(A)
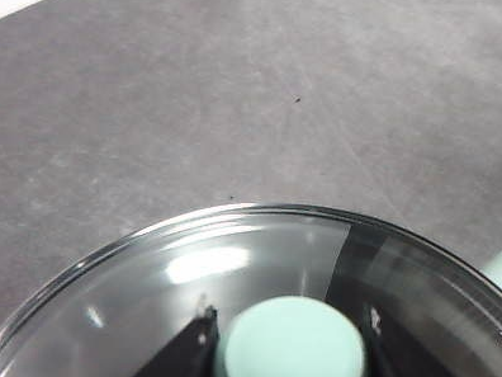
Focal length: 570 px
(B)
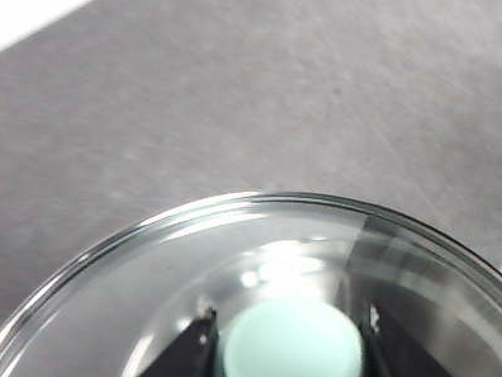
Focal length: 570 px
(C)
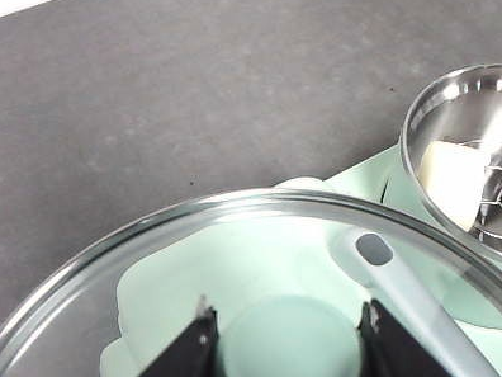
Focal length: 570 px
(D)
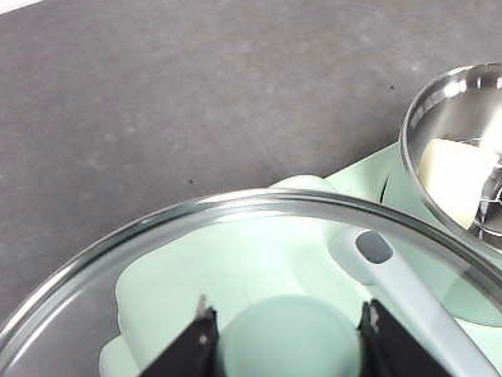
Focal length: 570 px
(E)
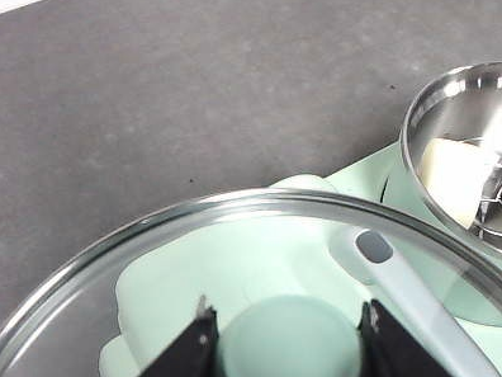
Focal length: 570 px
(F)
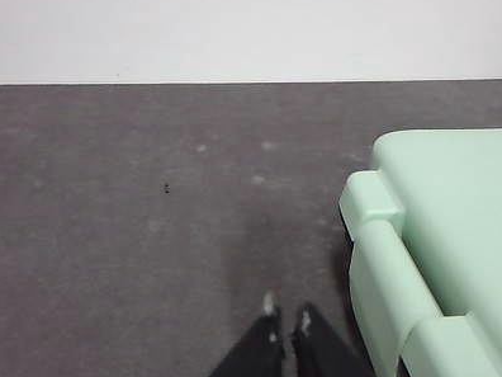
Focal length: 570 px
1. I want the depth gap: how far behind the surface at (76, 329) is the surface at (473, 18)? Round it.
approx. 15 inches
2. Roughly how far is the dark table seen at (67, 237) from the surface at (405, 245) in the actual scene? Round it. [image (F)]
approx. 9 inches
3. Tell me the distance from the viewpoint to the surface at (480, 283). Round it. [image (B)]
approx. 6 inches
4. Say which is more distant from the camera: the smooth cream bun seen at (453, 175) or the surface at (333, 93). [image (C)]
the surface at (333, 93)
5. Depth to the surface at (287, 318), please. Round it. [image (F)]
approx. 13 inches
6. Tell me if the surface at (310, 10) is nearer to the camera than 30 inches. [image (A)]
yes
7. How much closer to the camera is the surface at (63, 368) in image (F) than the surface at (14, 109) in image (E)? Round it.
10 inches
